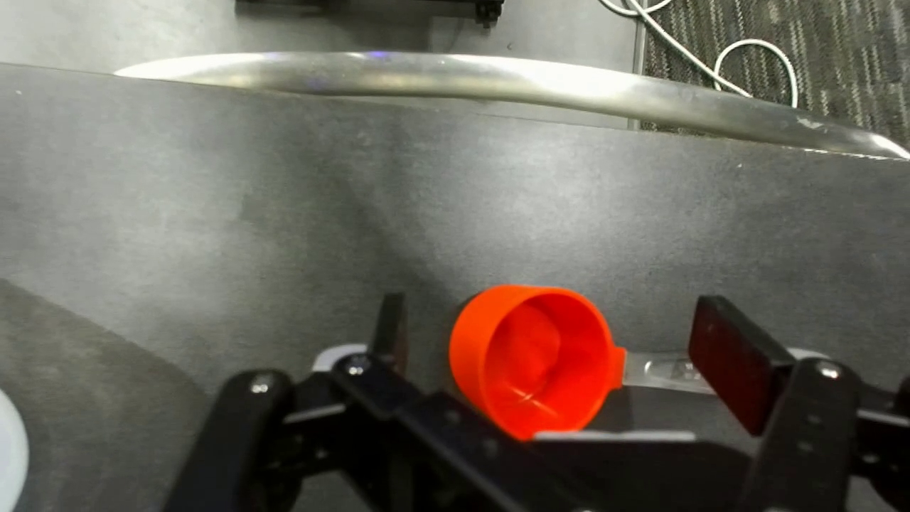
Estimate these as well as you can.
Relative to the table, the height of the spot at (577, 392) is 2.4 centimetres.
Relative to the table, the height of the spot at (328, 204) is 0.0 centimetres.
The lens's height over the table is 21.7 centimetres.
